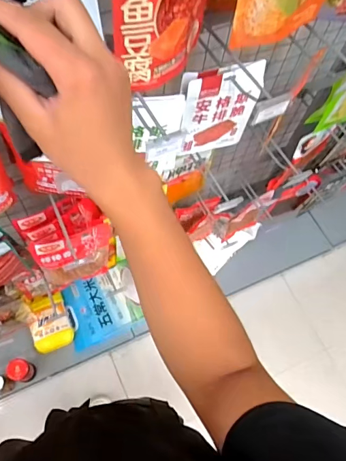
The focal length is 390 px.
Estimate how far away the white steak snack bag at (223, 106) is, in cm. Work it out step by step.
Opposite edges: (223, 67), (223, 147)
True size ≈ 15.5 cm
Apparent size = 147 − 67 = 80 px
Distance from the camera = focal length × true size / apparent size = 390 × 15.5 / 80 = 75.6 cm
